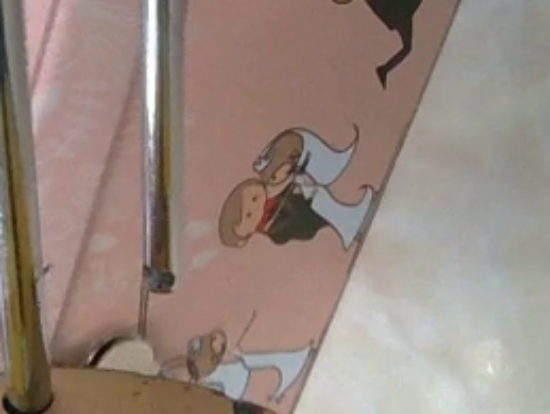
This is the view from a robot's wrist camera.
How far away from the viewer does the surface at <478, 347> sit? 16.6 centimetres.
Next, the distance between the surface at <506, 264> and the surface at <272, 223>. 4.3 centimetres.
is the surface at <506, 264> more distant from the lens than the surface at <130, 387> Yes.
Tell me which of the surface at <113, 119> and the surface at <444, 153> is more distant from the lens. The surface at <444, 153>.
So how far is the surface at <130, 387> from the surface at <478, 347>? 9.2 centimetres.
Tell me the distance from the viewpoint to the surface at <272, 223>. 16.8 centimetres.
What depth does the camera see the surface at <194, 240> at? 15.7 centimetres.
